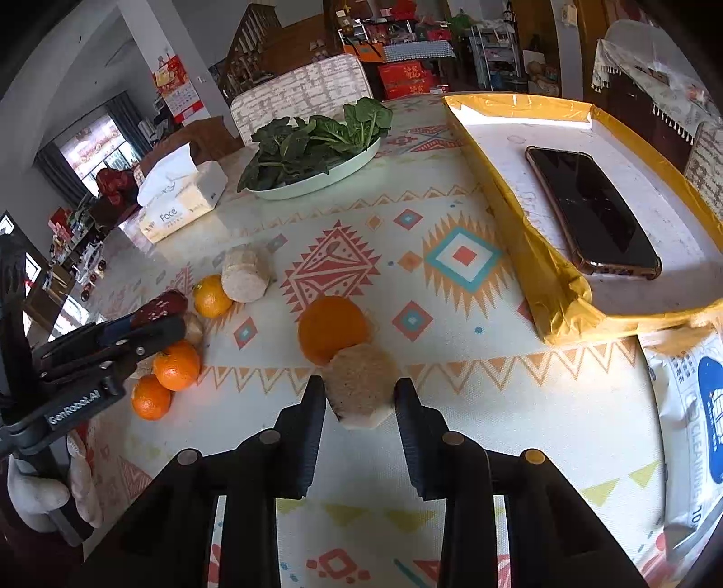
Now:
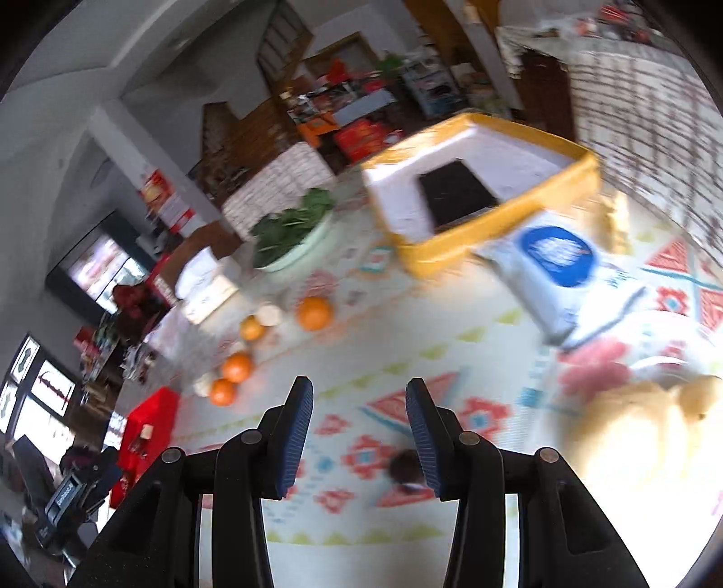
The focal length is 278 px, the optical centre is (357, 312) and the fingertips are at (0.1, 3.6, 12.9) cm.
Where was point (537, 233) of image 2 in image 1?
[709, 367]
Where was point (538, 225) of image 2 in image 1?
[710, 353]
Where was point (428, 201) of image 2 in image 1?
[551, 196]
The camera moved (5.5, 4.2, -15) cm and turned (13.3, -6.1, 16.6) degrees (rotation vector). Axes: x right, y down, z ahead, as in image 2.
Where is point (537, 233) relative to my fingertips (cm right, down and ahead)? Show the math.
In image 1: (709, 367)
Lens distortion: too large to triangulate
Depth ≈ 17.1 cm
Right of the camera ≈ 13.5 cm
Down from the camera ≈ -6.0 cm
From the fingertips = (right, down, depth) − fingertips = (13.5, -6.0, 17.1) − (0.1, 3.6, 12.9) = (13.4, -9.6, 4.2) cm
Between the fingers? no
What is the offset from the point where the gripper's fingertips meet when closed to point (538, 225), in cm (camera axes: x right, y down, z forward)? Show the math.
In image 1: (710, 353)
Lens distortion: too large to triangulate
Depth ≈ 17.4 cm
Right of the camera ≈ 14.0 cm
Down from the camera ≈ -6.7 cm
From the fingertips = (right, down, depth) − fingertips = (14.0, -6.7, 17.4) − (0.1, 3.6, 12.9) = (13.9, -10.3, 4.5) cm
Between the fingers? no
